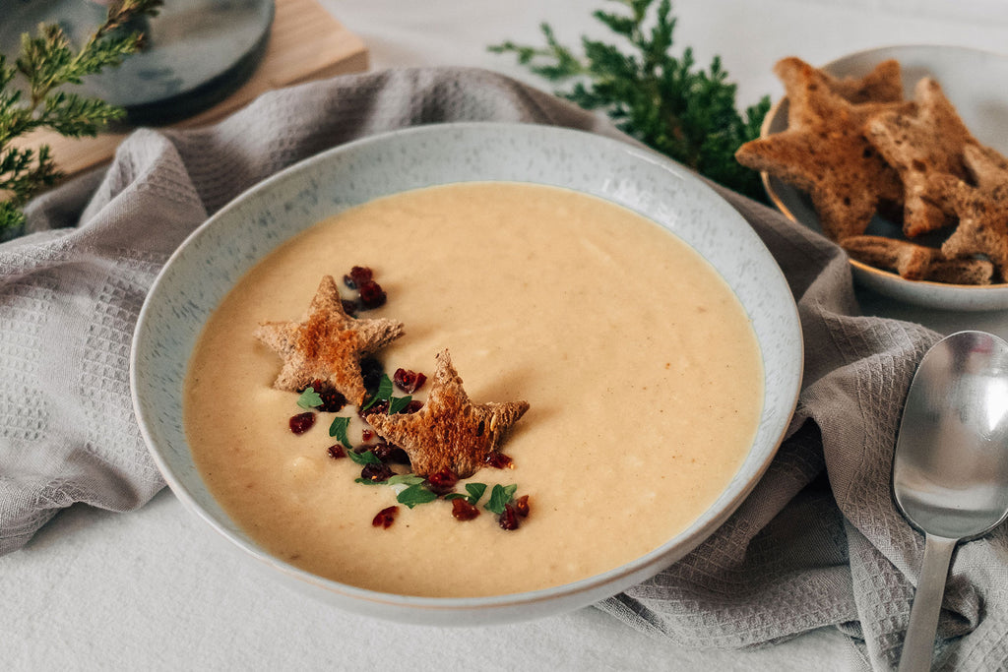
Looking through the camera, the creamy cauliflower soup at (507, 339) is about 16.5 in away.
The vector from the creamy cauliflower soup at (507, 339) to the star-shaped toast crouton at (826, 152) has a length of 5.6 in.
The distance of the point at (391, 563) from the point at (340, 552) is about 0.6 in.
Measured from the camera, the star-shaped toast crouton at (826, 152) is 18.9 in away.
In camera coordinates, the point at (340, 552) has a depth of 14.6 in.
